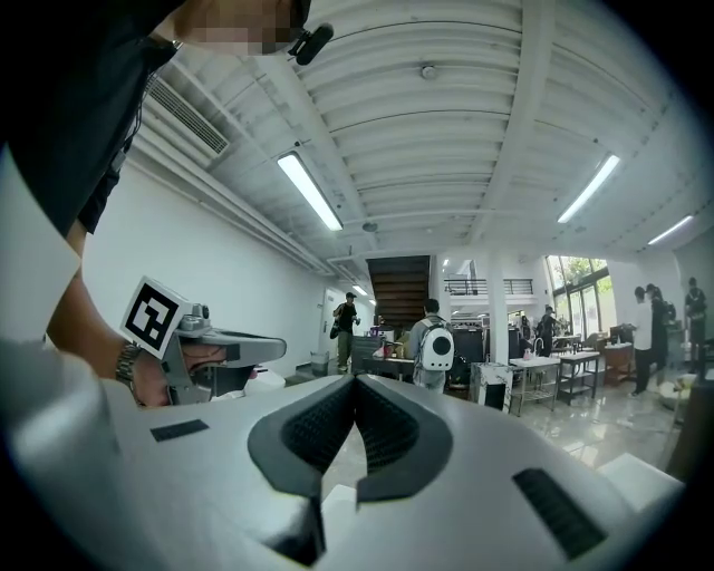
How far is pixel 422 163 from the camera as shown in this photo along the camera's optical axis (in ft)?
4.652

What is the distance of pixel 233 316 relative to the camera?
6.526 feet

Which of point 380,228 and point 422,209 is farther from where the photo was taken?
point 380,228

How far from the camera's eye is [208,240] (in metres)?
1.666

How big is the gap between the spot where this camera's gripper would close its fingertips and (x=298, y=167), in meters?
1.593

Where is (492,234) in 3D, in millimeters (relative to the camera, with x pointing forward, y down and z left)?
(2334, -863, -2263)

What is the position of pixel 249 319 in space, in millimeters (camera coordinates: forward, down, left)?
(2223, 496, 1604)

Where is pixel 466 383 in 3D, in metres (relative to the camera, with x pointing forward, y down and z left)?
(2.134, 1.504, -1.685)

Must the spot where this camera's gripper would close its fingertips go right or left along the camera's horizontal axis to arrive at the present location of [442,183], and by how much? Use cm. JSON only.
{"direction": "right", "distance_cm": 95.9}

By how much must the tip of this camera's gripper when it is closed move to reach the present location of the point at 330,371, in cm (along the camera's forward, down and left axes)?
(307.6, 169.0, 54.2)

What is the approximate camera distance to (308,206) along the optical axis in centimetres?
216.7

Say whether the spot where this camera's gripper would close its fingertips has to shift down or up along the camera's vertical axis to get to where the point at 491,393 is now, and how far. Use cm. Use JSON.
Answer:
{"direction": "down", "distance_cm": 124.1}

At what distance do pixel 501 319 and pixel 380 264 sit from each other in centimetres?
232.6

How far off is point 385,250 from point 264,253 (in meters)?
2.023

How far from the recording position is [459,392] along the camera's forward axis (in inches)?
81.54

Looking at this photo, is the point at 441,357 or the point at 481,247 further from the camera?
the point at 481,247

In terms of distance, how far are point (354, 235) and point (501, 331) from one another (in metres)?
2.771

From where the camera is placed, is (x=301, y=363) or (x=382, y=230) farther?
(x=301, y=363)

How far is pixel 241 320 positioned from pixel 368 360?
185.5 cm

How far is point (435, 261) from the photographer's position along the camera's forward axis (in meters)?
2.862

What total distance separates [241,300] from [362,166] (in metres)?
2.307

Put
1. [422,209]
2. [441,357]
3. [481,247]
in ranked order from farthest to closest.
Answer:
[481,247]
[422,209]
[441,357]

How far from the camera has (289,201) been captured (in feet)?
6.741

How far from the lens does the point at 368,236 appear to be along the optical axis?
2.523 m

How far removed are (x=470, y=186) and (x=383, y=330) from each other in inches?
109.24

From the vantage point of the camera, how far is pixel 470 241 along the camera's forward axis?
235.4 centimetres

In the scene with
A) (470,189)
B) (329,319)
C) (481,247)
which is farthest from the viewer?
(329,319)
